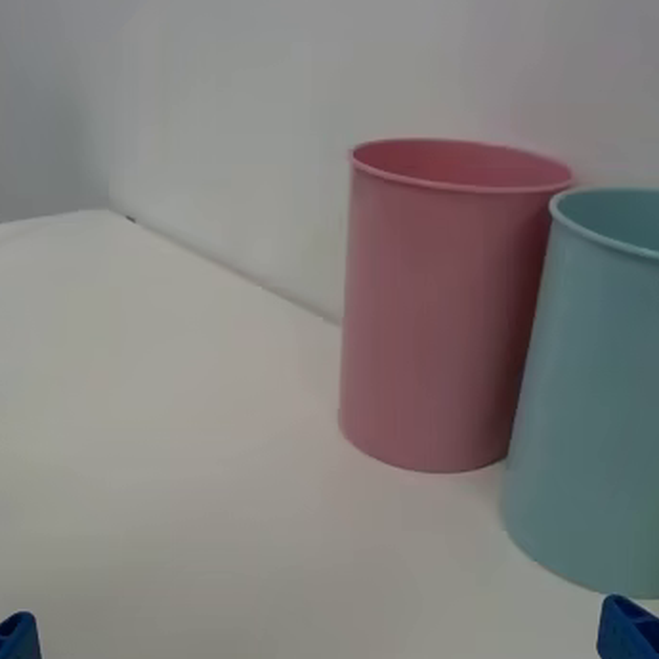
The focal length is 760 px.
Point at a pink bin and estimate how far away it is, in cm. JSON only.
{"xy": [446, 270], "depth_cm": 50.0}
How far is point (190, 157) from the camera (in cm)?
92.9
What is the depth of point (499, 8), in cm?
56.8
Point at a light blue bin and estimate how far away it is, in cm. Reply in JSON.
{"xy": [652, 394], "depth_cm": 40.7}
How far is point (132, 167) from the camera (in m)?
1.032
